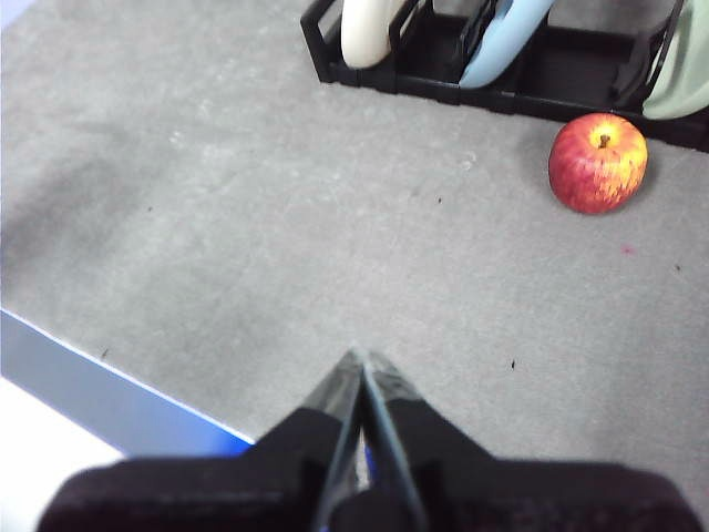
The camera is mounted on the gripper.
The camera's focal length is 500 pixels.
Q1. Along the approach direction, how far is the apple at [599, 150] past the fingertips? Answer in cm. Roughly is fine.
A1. Something like 26 cm.

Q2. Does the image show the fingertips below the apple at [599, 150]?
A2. Yes.

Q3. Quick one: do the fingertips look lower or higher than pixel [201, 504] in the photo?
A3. The fingertips are higher in the photo.

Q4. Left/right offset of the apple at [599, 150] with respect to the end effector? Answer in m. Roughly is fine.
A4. Roughly 0.18 m to the right for the apple at [599, 150].

